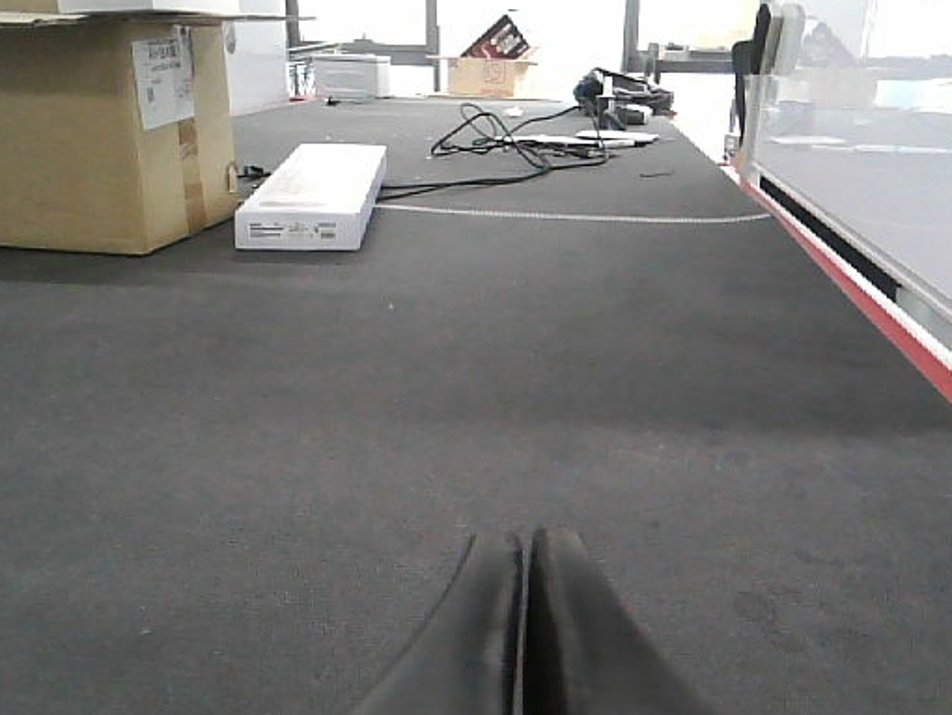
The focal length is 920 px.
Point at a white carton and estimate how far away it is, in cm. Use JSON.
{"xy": [314, 206], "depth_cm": 107.1}
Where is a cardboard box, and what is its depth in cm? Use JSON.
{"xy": [83, 137], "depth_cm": 95.6}
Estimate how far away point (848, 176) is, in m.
1.125
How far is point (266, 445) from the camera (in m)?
0.576
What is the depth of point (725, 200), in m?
1.418
